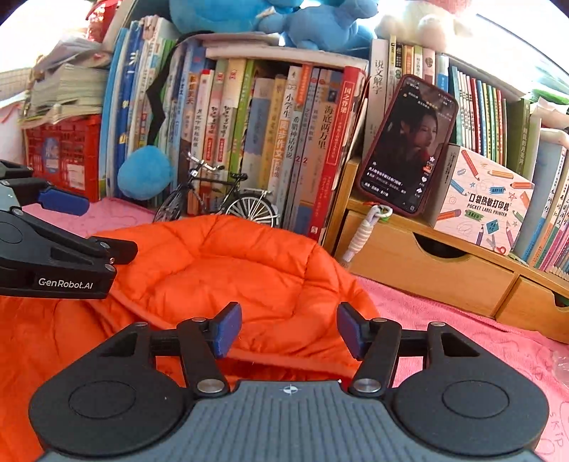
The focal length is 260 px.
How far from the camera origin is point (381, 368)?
6.4 cm

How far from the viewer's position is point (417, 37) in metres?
0.223

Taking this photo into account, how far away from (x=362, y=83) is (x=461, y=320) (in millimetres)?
282

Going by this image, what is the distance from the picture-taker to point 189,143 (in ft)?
1.054

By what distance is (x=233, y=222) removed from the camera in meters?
0.255

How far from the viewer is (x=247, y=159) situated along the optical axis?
33.0 centimetres

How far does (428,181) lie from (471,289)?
0.137 meters

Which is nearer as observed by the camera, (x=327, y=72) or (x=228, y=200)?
(x=327, y=72)

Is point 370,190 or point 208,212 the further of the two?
point 208,212

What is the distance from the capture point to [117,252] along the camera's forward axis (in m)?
0.160

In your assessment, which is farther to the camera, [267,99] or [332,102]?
[267,99]

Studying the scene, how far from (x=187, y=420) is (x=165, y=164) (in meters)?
0.329

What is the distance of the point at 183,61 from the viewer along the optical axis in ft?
0.871

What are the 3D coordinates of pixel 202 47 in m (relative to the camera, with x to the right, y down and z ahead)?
(-0.112, -0.253, 0.257)

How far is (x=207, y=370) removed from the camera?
62 mm

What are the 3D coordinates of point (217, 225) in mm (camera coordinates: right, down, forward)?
(-71, -20, 252)

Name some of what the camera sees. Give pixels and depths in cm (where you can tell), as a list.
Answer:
- orange quilted puffer jacket (231,263)
- phone (408,145): 25.2 cm
- printer box (483,202): 22.4 cm

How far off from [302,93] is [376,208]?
0.153 metres
